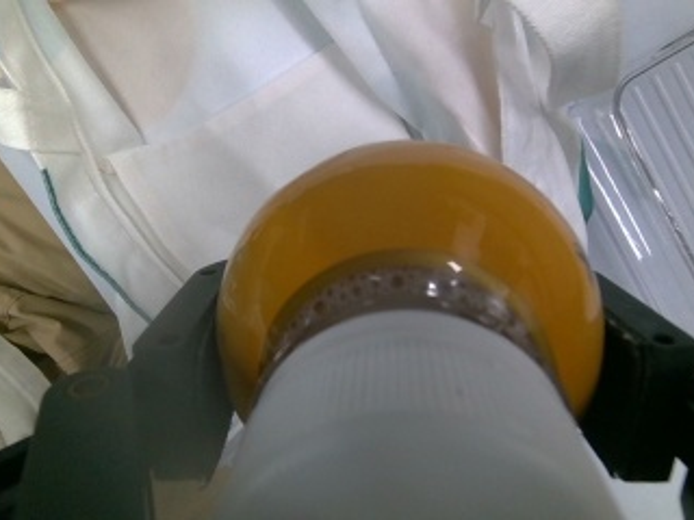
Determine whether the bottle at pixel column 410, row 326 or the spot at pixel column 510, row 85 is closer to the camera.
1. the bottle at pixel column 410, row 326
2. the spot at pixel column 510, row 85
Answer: 1
